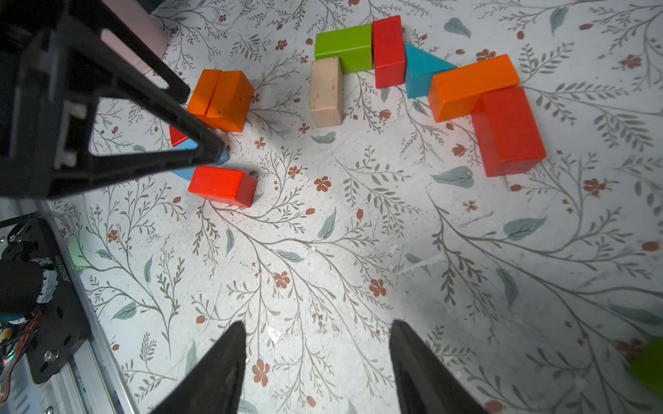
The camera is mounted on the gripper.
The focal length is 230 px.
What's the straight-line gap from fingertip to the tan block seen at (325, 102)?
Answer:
19.5 cm
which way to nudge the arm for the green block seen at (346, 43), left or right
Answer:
right
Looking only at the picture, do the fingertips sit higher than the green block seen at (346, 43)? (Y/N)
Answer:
N
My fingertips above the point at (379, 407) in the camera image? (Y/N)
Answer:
Y
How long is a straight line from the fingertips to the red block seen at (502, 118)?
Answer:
20.2 cm
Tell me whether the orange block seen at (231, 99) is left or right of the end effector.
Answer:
left
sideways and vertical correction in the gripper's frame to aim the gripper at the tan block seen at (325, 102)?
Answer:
right: 0.2 cm, up: 6.8 cm
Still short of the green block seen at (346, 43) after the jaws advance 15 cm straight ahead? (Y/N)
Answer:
Y
